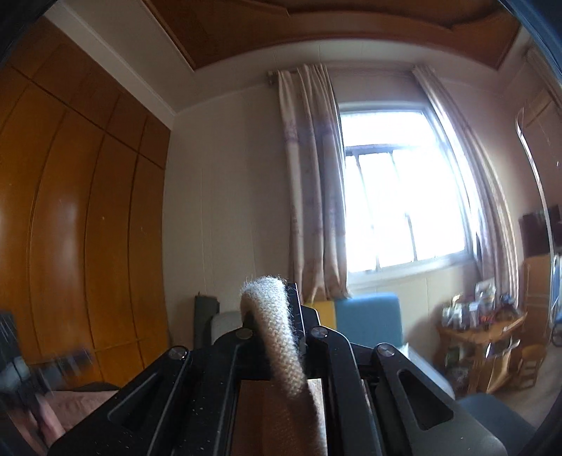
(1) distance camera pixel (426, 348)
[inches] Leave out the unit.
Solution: 43.4
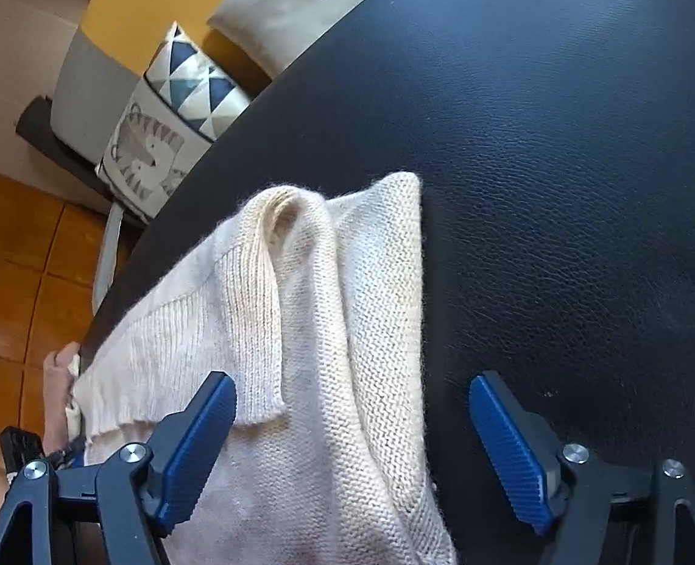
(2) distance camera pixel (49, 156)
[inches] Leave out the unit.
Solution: 37.1
